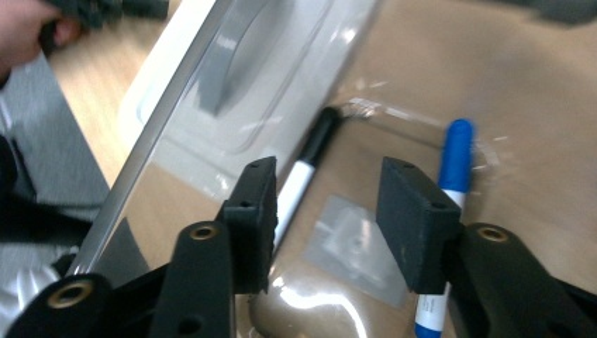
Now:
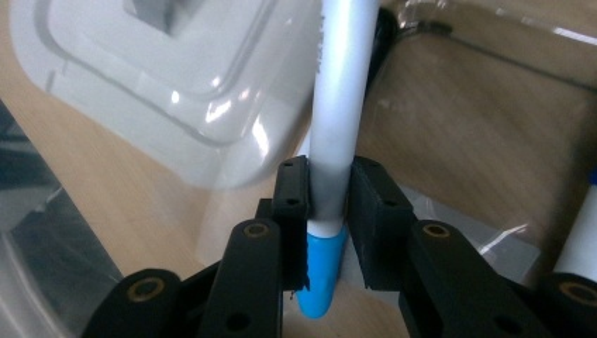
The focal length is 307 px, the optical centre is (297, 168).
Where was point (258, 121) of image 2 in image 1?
hidden
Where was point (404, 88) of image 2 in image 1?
[345, 147]
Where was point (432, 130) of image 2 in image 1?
[361, 169]
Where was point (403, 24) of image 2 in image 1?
[342, 117]
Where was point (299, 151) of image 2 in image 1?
[286, 182]
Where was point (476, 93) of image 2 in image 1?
[382, 149]
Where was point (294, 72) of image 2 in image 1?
[286, 138]
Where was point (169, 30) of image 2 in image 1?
[216, 115]
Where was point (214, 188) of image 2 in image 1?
hidden
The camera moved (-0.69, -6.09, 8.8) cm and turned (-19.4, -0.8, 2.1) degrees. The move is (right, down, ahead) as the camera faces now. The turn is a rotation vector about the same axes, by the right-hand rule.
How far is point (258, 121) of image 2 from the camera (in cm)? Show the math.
Same point in image 1: hidden, so can't triangulate
Depth ≈ 14.2 cm
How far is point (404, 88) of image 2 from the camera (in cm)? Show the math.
Same point in image 1: (345, 147)
Lens distortion: small
Without the rotation = (345, 147) rotated by (19.4, 0.8, -2.1) degrees = (351, 33)
Parallax in y = 33 - 88 = -55 px
Pixels from centre = 33 - 168 = -135 px
Depth = (focal length × move down - pixels from centre × move ahead) / parallax = (307 × (-6.09) - (-135) × 8.8) / (-55) = (-1869.63 - (-1188)) / (-55) = -681.63 / (-55) = 12.4 cm
